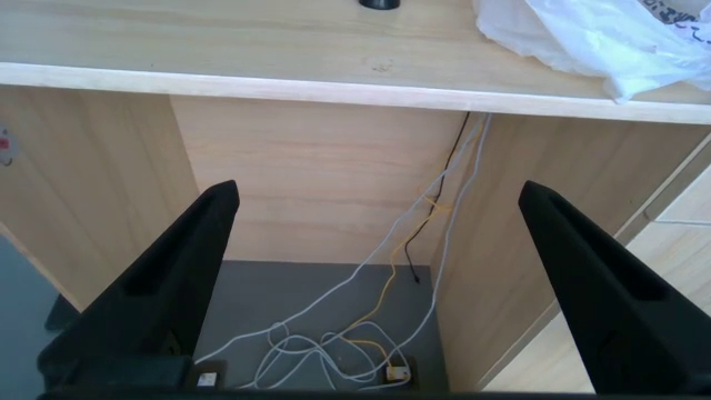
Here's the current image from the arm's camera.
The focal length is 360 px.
Q: Estimate depth: point 450,279.
a) 112 centimetres b) 230 centimetres c) 78 centimetres d) 160 centimetres
A: a
Q: Give me the depth of point 521,52.
a) 38 centimetres b) 25 centimetres
A: a
Q: Say the depth of point 392,297.
a) 70 centimetres b) 126 centimetres
A: b
Q: How far from the camera would you say point 634,157 is?
a) 33 centimetres b) 47 centimetres c) 68 centimetres d) 99 centimetres
A: b
Q: depth from camera for point 192,35
a) 8 centimetres b) 37 centimetres c) 17 centimetres
A: b
Q: Out of point 624,40 and point 446,195, which is closer in?
a) point 624,40 b) point 446,195
A: a
